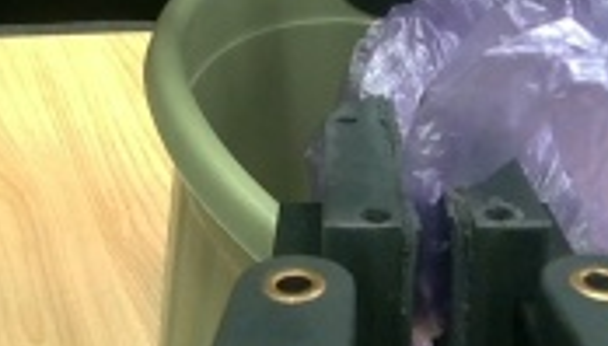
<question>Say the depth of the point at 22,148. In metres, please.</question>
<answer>0.458m.</answer>
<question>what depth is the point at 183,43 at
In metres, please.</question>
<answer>0.213m.</answer>
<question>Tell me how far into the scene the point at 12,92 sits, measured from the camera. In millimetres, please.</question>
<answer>497mm.</answer>
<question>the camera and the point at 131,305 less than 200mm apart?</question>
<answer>No.</answer>
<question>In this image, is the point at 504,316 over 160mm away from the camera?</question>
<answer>No.</answer>
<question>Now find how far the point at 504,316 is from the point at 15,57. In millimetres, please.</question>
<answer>512mm.</answer>
